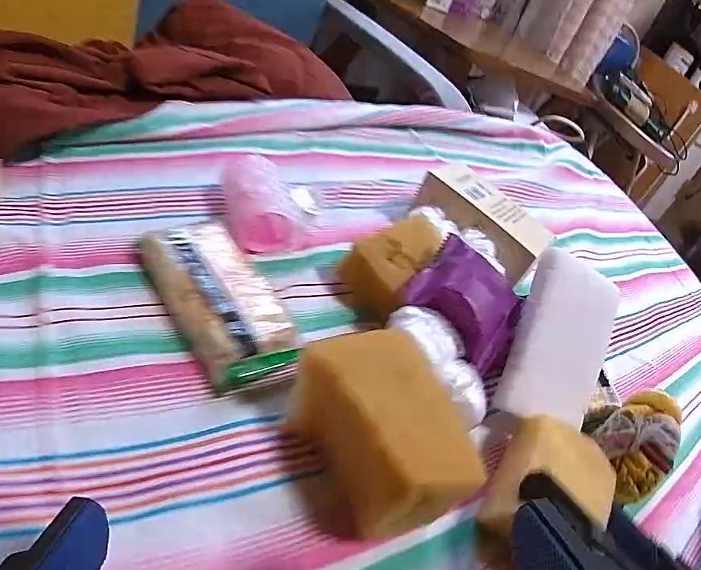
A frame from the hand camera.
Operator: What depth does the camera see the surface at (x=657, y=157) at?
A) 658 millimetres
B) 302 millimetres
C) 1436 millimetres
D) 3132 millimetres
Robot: C
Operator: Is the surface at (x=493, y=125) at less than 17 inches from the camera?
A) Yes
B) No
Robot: B
